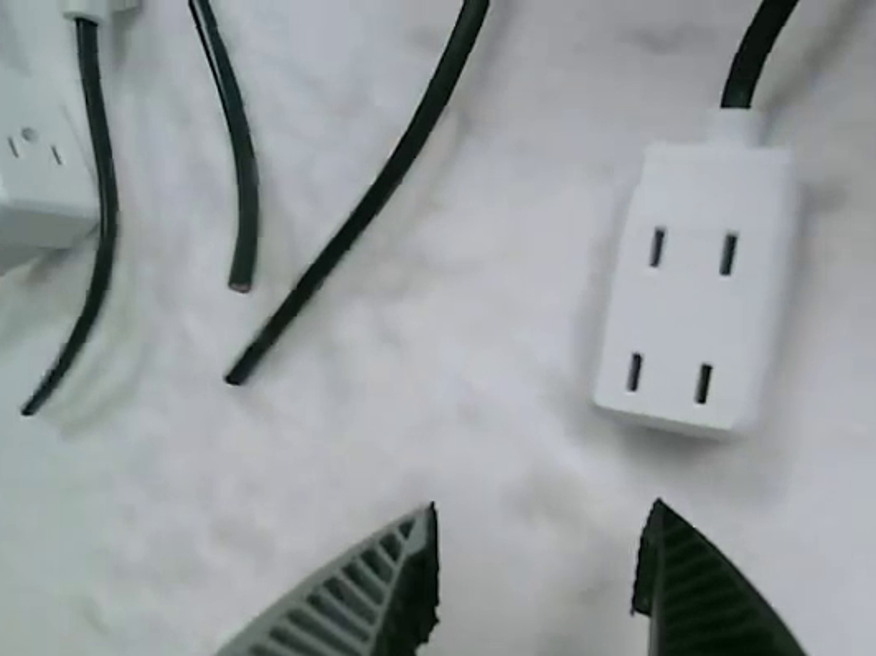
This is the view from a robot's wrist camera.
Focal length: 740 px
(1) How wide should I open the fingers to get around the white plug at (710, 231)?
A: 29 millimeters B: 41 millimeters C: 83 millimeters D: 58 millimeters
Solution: A
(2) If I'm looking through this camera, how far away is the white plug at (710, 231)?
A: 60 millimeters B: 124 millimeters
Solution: B
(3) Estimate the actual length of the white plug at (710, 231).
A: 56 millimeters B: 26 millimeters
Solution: A
